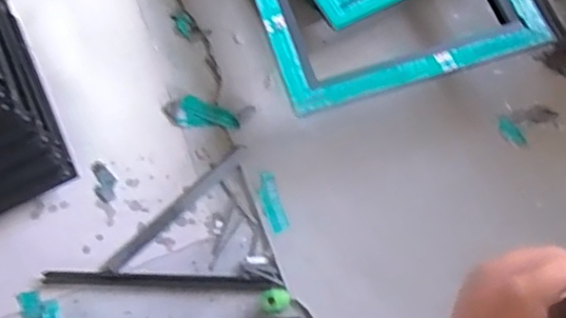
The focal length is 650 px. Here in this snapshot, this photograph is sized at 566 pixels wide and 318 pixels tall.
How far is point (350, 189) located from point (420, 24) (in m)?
0.485

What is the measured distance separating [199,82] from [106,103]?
22.6 cm

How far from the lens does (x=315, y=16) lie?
5.343 ft

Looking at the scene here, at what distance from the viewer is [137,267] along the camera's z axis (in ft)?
4.689

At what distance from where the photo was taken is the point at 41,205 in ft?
4.827

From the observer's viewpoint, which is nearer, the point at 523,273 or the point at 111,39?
the point at 523,273

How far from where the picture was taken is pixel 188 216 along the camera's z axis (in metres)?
1.473

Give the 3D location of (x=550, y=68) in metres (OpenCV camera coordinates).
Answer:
(0.662, -0.224, 1.582)

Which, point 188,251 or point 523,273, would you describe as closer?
point 523,273

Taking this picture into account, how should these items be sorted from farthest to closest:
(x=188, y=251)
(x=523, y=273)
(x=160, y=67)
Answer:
1. (x=160, y=67)
2. (x=188, y=251)
3. (x=523, y=273)

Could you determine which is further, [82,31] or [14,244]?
[82,31]

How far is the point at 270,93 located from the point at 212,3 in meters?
0.309

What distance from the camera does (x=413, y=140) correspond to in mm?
1552

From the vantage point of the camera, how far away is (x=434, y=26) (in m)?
1.662

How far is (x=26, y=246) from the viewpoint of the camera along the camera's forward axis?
1454 millimetres

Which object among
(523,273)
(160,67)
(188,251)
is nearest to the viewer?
(523,273)

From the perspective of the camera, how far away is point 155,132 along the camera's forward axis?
154.5 cm

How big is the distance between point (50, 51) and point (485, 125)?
1.076m

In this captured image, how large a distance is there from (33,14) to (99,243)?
64.8cm

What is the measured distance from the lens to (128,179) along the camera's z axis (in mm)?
1513

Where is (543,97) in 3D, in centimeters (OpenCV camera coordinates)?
(62.6, -15.0, 154.5)

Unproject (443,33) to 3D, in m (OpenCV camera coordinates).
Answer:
(0.415, -0.328, 1.655)

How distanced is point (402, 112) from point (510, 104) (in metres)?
0.259
